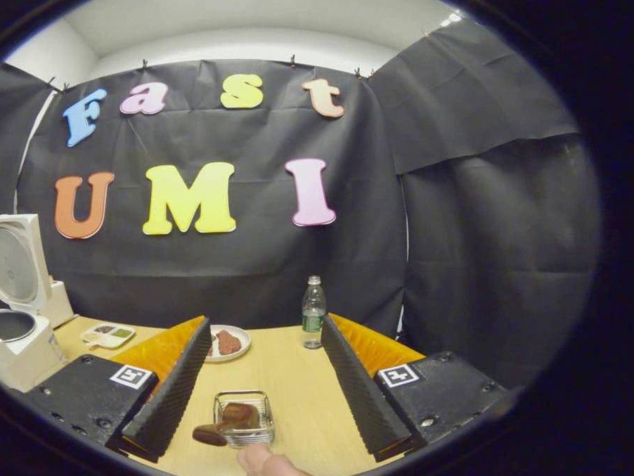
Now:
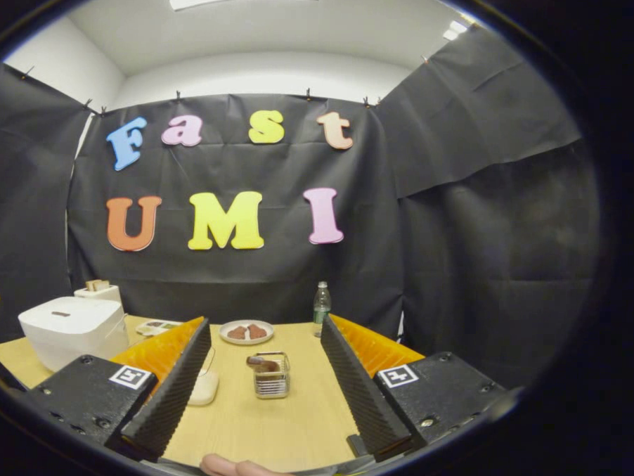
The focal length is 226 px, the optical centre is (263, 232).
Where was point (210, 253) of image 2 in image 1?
[170, 239]
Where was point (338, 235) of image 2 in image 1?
[329, 216]
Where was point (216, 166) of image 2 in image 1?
[180, 135]
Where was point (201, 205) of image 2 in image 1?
[159, 180]
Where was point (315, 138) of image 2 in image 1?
[300, 104]
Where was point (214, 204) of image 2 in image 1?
[175, 179]
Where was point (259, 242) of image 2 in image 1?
[230, 225]
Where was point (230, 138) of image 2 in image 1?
[198, 104]
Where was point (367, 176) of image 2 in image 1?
[361, 148]
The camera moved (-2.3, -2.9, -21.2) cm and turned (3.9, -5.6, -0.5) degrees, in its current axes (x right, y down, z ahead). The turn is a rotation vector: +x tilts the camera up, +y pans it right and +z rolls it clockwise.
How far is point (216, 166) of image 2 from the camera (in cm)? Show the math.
Match in image 1: (180, 135)
Lens distortion: too large to triangulate
Depth ≈ 105.8 cm
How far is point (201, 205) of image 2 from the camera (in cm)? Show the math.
Match in image 1: (159, 180)
Lens distortion: too large to triangulate
Depth ≈ 103.9 cm
